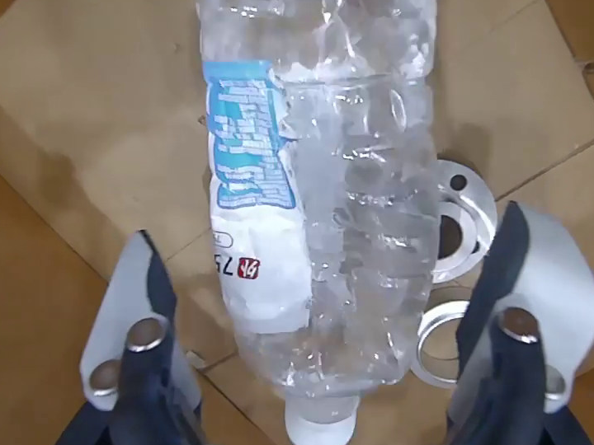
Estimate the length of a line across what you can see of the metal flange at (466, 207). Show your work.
Physical span ≈ 4.8 cm
Edges: (465, 274), (468, 166)
Span in pixels = √((468 − 465)² + (274 − 166)²) = 108 px
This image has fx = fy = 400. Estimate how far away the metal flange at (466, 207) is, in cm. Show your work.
Depth = focal length × physical span / span in pixels = 400 × 4.8 / 108 = 17.8 cm
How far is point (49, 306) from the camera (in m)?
0.158
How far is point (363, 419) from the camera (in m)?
0.223
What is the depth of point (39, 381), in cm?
13.8
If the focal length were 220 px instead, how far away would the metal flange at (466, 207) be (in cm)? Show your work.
Depth = focal length × physical span / span in pixels = 220 × 4.8 / 108 = 9.8 cm
